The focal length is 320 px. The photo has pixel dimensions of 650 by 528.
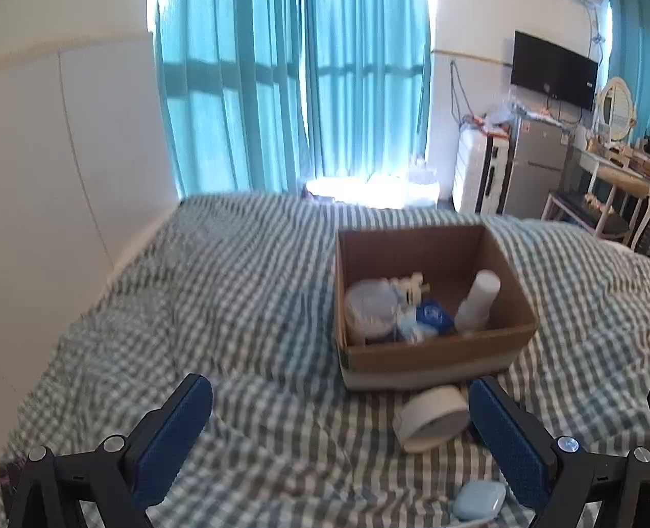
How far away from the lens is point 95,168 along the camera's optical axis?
21.88 inches

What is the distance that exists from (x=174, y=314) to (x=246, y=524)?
13.33 inches

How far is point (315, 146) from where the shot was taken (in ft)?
7.726

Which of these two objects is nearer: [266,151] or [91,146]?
[91,146]

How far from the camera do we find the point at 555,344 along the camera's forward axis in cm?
34.0

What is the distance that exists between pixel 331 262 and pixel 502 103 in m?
2.085

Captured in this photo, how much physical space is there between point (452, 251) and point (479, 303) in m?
0.112

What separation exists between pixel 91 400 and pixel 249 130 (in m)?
1.401

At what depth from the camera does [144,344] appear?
40.1 cm

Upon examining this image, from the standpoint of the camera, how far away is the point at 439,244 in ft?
1.407

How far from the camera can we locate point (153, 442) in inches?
2.47

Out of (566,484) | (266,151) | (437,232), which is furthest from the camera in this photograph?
(266,151)

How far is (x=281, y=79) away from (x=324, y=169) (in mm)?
968

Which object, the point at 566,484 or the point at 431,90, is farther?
the point at 431,90

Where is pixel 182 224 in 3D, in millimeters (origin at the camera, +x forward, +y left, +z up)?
(667, 328, 95)

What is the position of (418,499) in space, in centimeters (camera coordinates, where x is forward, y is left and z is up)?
(23.3, -8.9, -22.8)

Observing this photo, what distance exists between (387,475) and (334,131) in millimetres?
2389

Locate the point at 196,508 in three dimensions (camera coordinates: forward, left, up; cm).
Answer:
(19.2, 11.4, -20.5)

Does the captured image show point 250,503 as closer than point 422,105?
Yes

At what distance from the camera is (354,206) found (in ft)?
2.231

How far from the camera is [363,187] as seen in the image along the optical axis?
205.7cm

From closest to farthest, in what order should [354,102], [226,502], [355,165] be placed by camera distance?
[226,502] < [354,102] < [355,165]

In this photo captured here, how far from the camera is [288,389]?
0.344 m
